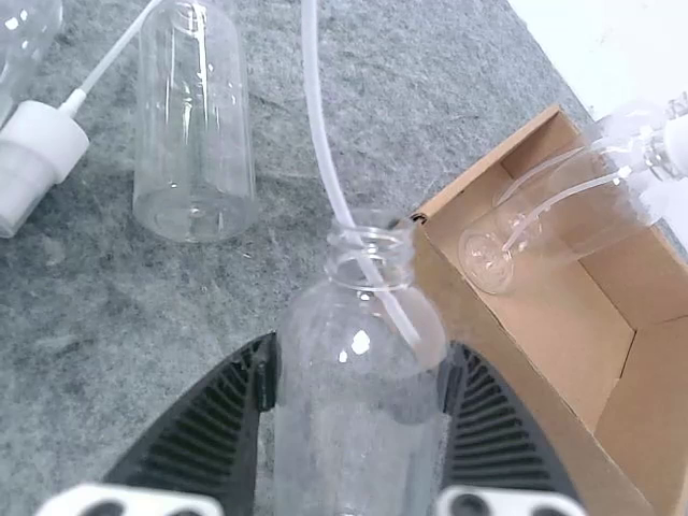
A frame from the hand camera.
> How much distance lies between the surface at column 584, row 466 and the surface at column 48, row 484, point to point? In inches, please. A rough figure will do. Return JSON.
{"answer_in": 7}
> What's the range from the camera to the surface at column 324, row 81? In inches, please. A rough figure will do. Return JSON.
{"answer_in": 10}
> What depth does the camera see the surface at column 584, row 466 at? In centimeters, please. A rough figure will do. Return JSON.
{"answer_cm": 19}
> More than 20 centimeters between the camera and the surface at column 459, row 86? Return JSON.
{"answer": true}
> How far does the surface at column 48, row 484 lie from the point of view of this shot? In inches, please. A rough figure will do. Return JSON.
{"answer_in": 6}
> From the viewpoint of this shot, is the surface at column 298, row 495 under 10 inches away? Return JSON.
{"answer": true}
